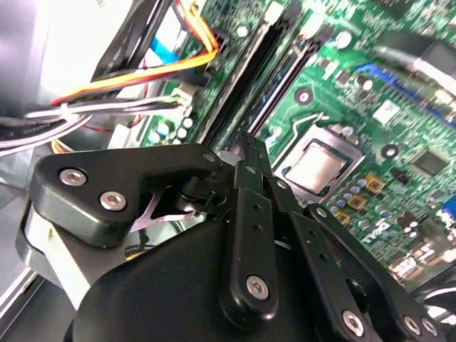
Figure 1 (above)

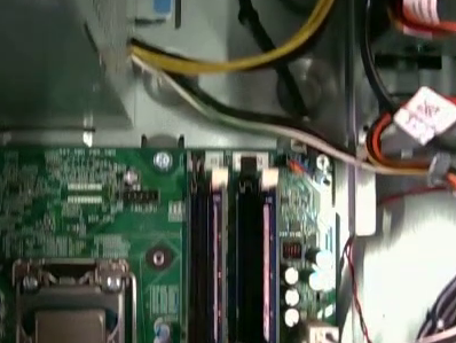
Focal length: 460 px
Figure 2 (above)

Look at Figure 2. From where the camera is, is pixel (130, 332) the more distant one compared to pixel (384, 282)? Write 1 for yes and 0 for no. 0
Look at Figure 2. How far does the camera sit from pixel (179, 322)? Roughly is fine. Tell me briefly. The depth of pixel (179, 322) is 0.20 m.
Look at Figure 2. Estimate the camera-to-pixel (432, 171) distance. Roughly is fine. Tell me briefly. Pixel (432, 171) appears at a camera distance of 0.18 m.
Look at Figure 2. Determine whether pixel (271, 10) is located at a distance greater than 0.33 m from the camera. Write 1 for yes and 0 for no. 0
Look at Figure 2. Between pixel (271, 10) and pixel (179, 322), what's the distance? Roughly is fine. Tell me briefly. Going straight from pixel (271, 10) to pixel (179, 322) covers 0.15 m.
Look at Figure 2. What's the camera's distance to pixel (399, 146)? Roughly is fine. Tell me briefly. From where the picture was taken, pixel (399, 146) is about 0.19 m away.
